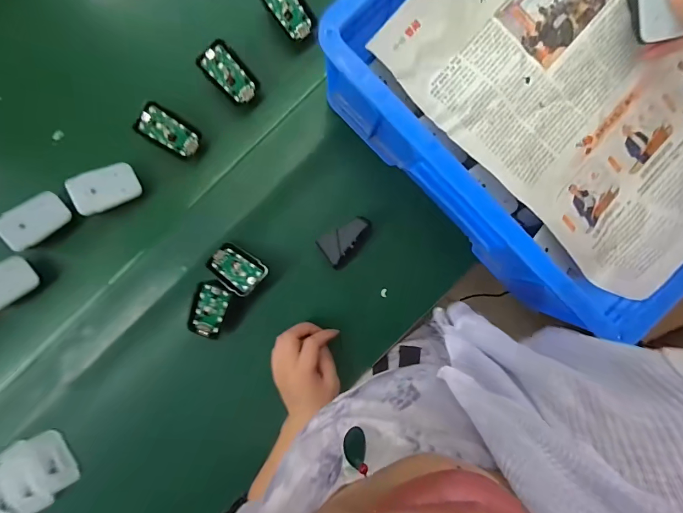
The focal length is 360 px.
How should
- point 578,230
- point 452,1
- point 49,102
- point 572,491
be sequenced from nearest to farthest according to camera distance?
point 572,491 < point 452,1 < point 578,230 < point 49,102

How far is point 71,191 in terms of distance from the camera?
38.7 centimetres

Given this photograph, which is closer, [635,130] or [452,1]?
[452,1]

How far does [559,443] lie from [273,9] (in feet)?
1.551

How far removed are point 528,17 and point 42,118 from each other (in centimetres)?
77.8

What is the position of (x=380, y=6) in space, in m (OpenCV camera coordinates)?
(0.035, -0.219, 0.321)

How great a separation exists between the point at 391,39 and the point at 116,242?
37.3cm

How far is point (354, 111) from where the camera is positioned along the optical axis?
0.414m

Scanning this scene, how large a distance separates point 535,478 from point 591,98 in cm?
37.0

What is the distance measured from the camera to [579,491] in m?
0.157

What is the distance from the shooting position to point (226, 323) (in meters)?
0.429

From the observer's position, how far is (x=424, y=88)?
34.8cm

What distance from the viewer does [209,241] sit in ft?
1.561

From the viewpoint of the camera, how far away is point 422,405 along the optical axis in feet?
0.835

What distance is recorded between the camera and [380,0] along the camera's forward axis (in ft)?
1.043

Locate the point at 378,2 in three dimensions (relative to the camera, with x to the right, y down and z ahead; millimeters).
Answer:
(32, -221, 317)

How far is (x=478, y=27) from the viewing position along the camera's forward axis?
1.159 feet

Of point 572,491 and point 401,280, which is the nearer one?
point 572,491

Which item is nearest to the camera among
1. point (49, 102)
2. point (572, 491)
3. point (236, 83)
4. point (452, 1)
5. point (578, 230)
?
point (572, 491)

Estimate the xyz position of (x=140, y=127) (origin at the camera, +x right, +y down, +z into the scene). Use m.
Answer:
(-0.221, -0.141, 0.400)

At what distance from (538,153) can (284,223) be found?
0.943 ft

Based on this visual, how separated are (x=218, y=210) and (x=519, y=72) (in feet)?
1.217

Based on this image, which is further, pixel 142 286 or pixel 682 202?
pixel 142 286
